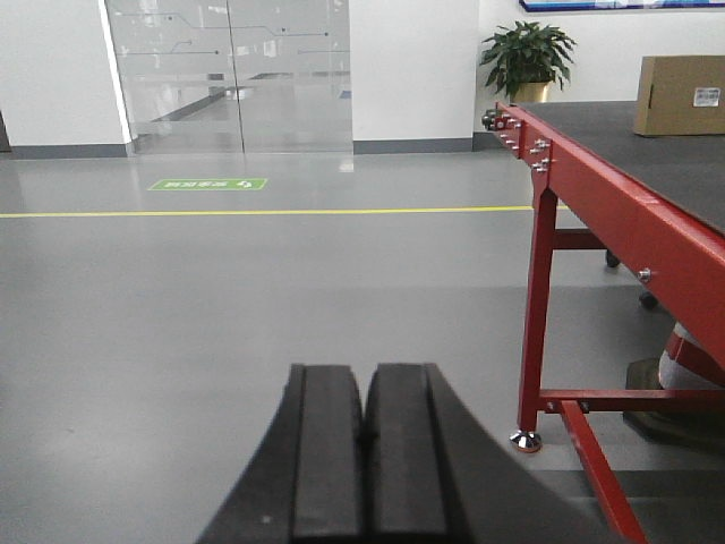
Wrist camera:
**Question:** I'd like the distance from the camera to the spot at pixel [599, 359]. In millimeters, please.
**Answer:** Roughly 1727 mm.

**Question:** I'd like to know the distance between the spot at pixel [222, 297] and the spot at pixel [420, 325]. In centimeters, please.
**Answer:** About 78.4 cm, straight-line.

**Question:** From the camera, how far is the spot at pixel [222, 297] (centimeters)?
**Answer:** The camera is 216.7 cm from the spot at pixel [222, 297].

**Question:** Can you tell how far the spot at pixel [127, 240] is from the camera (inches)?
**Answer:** 108.8 in.

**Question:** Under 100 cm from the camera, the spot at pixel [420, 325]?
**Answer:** no

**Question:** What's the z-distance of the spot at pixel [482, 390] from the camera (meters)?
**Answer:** Close to 1.591 m.

